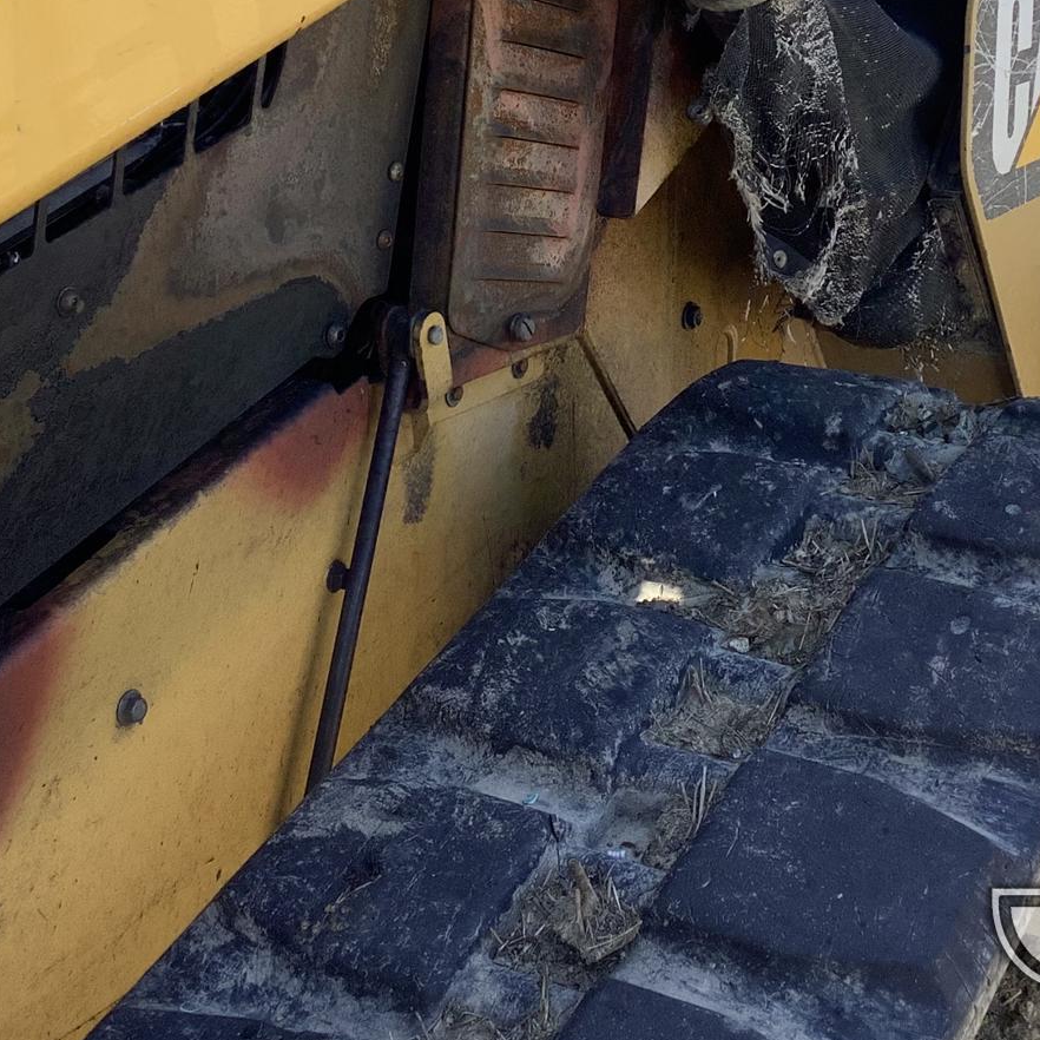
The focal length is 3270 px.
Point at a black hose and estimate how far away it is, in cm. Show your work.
Position in the image: (361, 546)
Edge pixels: (318, 782), (399, 310)
Size in pixels = √((399 - 318)² + (782 - 310)²) = 479 px
Physical size ≈ 36.0 cm
Depth = focal length × physical size / size in pixels = 3270 × 36.0 / 479 = 245.8 cm
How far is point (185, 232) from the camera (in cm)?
234.4
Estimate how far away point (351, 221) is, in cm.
249.7
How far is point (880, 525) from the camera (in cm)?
243.2
